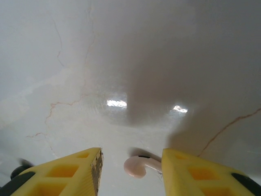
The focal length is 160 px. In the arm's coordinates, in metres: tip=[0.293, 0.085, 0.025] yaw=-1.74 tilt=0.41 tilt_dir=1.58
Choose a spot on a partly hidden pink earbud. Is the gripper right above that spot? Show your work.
Partly hidden pink earbud: at (136, 166)
Going straight down, the gripper lands at: (139, 141)
Offset right in the picture ≈ 0.002 m
Offset up in the picture ≈ -0.015 m
Picture right, in the arm's axes = (cos(yaw), sin(yaw)) = (cos(-1.74), sin(-1.74)) = (-0.168, -0.986)
Picture up, in the arm's axes = (-sin(yaw), cos(yaw)) = (0.986, -0.168)
Move = offset right * picture right + offset up * picture up = 0.002 * (-0.168, -0.986) + (-0.015) * (0.986, -0.168) = (-0.015, 0.001) m
Goal = tip + move = (0.293, 0.085) + (-0.015, 0.001) = (0.278, 0.086) m
Length of the move = sqrt((-0.015)^2 + 0.001^2) = 0.015 m
Lined up (within 0.02 m)? 0.015 < 0.02, so yes
